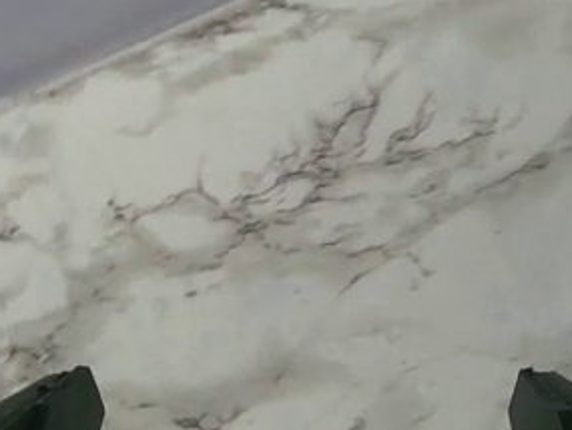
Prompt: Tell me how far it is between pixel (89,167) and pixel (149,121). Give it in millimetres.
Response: 42

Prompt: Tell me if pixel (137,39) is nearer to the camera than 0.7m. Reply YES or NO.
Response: YES.

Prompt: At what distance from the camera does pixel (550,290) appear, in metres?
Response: 0.296

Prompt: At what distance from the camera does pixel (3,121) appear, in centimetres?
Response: 46.4

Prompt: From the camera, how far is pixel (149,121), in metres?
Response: 0.414

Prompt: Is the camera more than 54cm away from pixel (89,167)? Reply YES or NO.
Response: NO.

